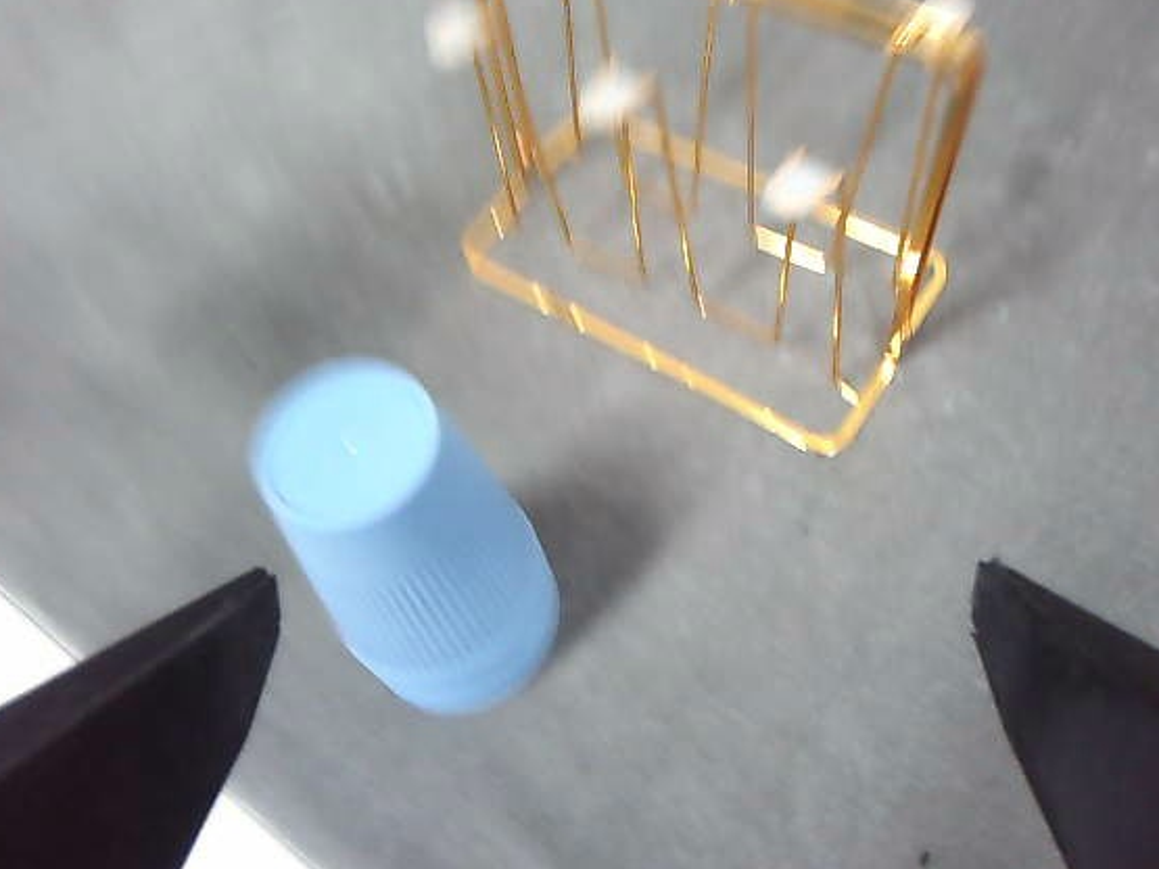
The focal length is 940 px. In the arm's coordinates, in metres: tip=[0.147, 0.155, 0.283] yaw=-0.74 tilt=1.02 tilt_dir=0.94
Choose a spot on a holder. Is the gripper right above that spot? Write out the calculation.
Holder: pixel (725, 166)
Going straight down, the gripper lands: below the picture
Gap right in the picture ≈ 0.016 m
Gap up in the picture ≈ 0.361 m
Picture right, in the arm's axes = (cos(yaw), sin(yaw)) = (cos(-0.74), sin(-0.74)) = (0.738, -0.674)
Picture up, in the arm's axes = (-sin(yaw), cos(yaw)) = (0.674, 0.738)
Move = gap right · picture right + gap up · picture up = 0.016 · (0.738, -0.674) + 0.361 · (0.674, 0.738) = (0.255, 0.256) m
Target = tip + move = (0.147, 0.155) + (0.255, 0.256) = (0.402, 0.411) m
Distance to move = √(0.255² + 0.256²) = 0.361 m
Lined up (within 0.02 m)? 0.361 ≥ 0.02, so no
